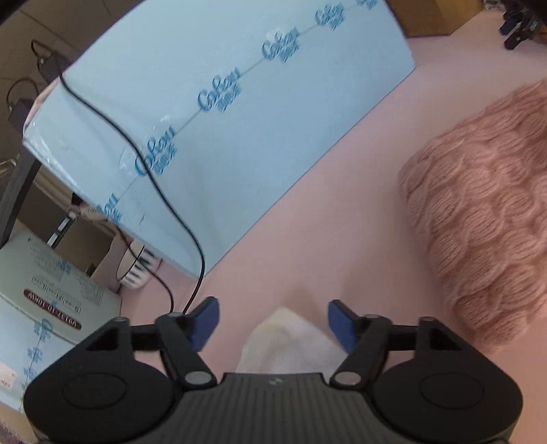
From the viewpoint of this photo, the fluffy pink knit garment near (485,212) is 99 millimeters away.
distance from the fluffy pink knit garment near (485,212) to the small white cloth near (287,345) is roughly 143 millimeters
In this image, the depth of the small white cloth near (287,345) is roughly 156 millimeters.
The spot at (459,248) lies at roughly 106 millimeters from the camera.
